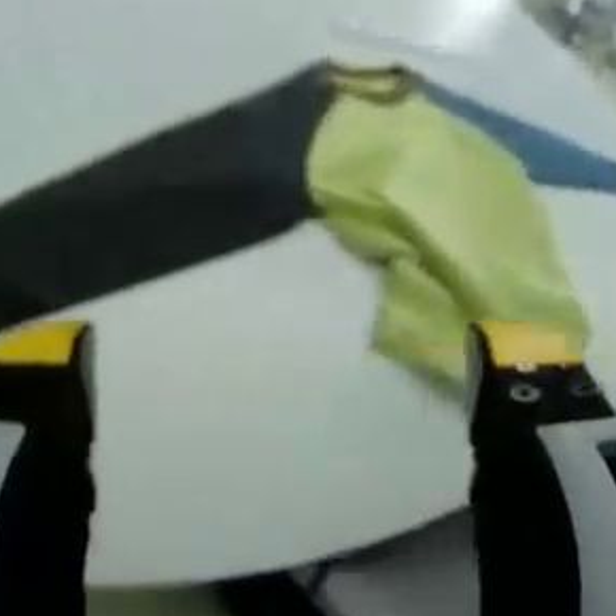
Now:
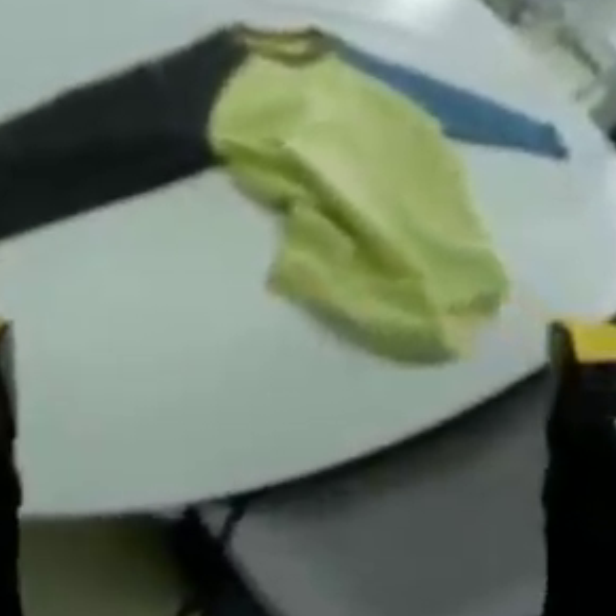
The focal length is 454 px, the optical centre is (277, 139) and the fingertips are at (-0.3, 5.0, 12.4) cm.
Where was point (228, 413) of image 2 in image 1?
[326, 478]
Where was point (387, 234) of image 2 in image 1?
[484, 288]
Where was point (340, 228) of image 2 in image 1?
[440, 283]
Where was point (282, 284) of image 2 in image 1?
[386, 345]
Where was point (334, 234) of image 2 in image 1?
[434, 290]
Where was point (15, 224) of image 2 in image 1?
[103, 281]
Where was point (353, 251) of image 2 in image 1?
[452, 307]
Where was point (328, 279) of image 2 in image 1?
[429, 337]
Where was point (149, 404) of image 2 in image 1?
[245, 472]
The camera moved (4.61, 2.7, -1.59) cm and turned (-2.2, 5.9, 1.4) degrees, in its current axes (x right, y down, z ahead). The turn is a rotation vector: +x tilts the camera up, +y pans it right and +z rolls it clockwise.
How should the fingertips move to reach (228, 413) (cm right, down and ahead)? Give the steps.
Match in image 1: (326, 478)
Lens distortion: too large to triangulate
Estimated depth: about 24.3 cm
Right of the camera: about -3.0 cm
Down from the camera: about 17.0 cm
From the fingertips = (right, down, depth) - fingertips = (-3.0, 17.0, 24.3) - (-0.3, 5.0, 12.4) = (-2.7, 12.0, 11.9) cm
Between the fingers? no
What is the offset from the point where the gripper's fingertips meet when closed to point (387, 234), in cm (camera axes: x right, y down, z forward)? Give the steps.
Match in image 1: (484, 288)
Lens distortion: too large to triangulate
Estimated depth: about 35.3 cm
Right of the camera: about 8.9 cm
Down from the camera: about 7.7 cm
From the fingertips = (right, down, depth) - fingertips = (8.9, 7.7, 35.3) - (-0.3, 5.0, 12.4) = (9.2, 2.7, 22.9) cm
Between the fingers? no
